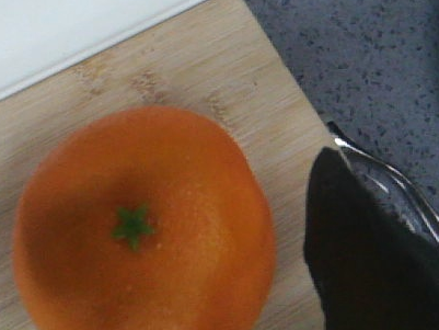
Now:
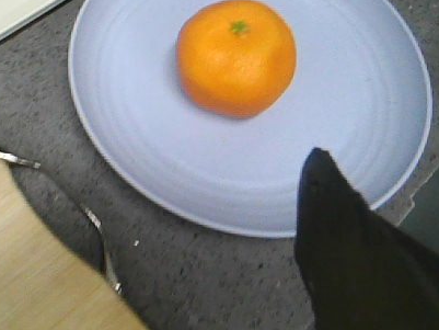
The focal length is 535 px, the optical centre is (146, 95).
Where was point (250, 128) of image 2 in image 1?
out of view
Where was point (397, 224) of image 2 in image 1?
out of view
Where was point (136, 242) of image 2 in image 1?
out of view
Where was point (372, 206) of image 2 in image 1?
out of view
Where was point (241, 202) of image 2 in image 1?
out of view
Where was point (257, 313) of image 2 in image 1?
out of view
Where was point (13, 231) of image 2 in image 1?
hidden
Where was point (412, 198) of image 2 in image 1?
out of view
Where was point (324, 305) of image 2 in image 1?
on the gripper
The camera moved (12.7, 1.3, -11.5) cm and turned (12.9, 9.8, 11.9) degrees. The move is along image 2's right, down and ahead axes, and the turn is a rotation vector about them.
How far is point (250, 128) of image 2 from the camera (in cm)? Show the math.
Same point in image 1: out of view, so can't triangulate
Depth ~ 34.4 cm
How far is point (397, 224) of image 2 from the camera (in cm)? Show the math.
Same point in image 1: out of view, so can't triangulate
Depth ~ 32.4 cm
